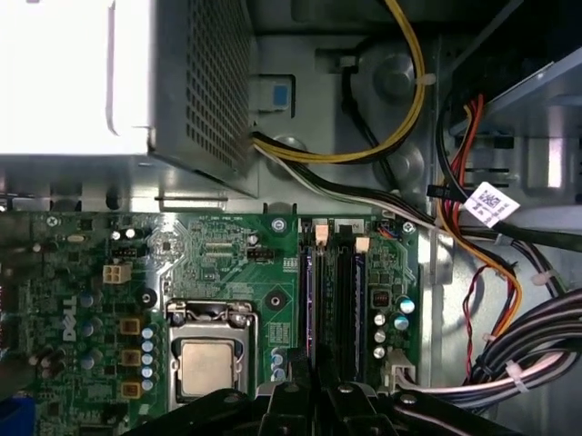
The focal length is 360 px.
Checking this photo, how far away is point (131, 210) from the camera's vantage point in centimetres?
21.4

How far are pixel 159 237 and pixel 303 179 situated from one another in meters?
0.09

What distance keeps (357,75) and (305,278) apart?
123mm

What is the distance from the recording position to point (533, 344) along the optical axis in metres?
0.14

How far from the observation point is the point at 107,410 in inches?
8.16

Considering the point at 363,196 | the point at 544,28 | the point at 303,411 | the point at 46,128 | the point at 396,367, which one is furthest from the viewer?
the point at 363,196

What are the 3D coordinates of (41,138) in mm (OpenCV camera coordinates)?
(-45, -15, 65)

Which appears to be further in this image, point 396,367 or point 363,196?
point 363,196

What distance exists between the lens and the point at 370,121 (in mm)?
213

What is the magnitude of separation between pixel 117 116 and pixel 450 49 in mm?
203

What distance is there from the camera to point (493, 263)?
18.2 cm

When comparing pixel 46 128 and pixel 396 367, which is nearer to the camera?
pixel 46 128

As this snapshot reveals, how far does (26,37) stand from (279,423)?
3.78 inches

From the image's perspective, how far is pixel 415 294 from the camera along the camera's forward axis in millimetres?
202

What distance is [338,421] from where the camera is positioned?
0.09m

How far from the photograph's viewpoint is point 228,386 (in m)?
0.20

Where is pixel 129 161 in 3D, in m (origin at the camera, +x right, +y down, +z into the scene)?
(-0.032, -0.012, 0.072)

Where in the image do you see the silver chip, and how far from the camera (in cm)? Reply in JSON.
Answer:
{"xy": [205, 367], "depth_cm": 20.1}
